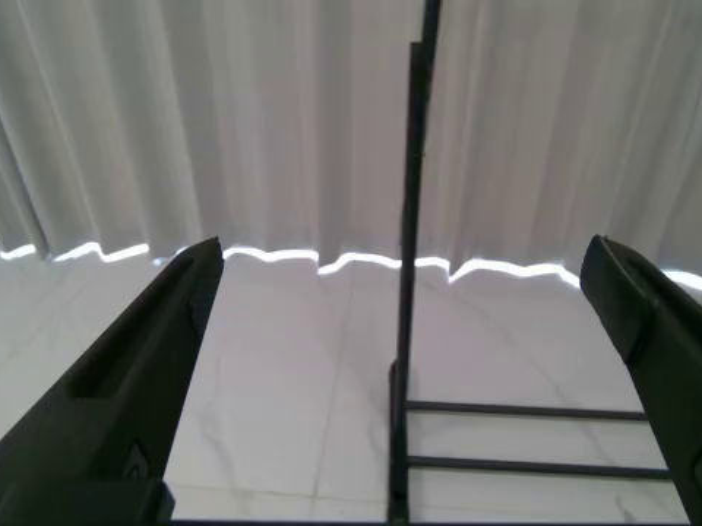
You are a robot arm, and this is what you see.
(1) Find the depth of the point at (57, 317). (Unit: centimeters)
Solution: It's roughly 133.7 cm from the lens.
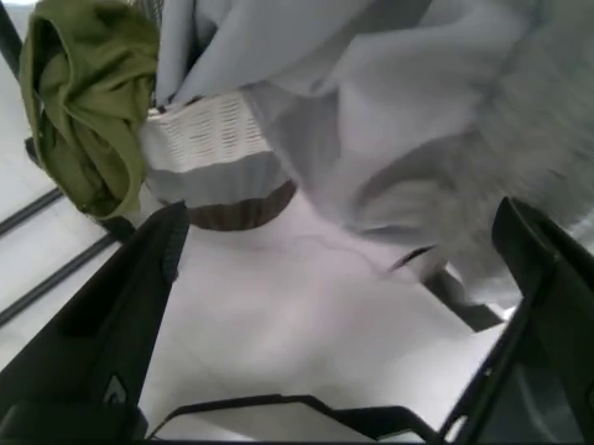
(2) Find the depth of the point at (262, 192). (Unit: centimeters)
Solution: It's roughly 67.9 cm from the lens.
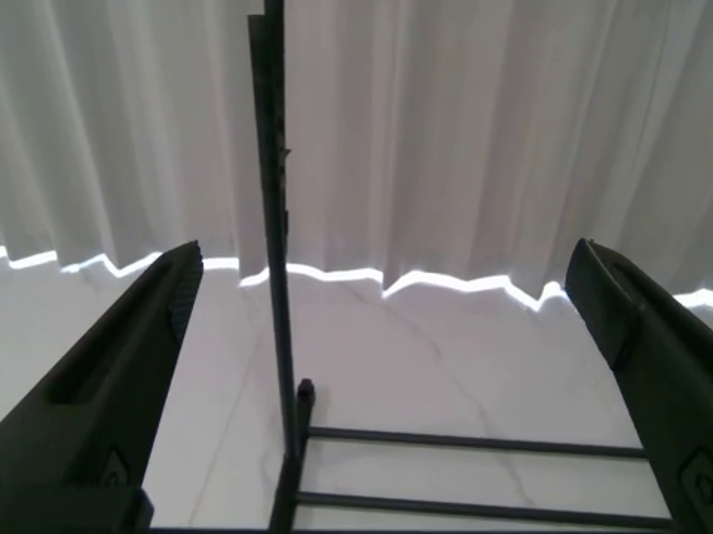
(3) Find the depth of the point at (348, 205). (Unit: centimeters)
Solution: It's roughly 134.0 cm from the lens.
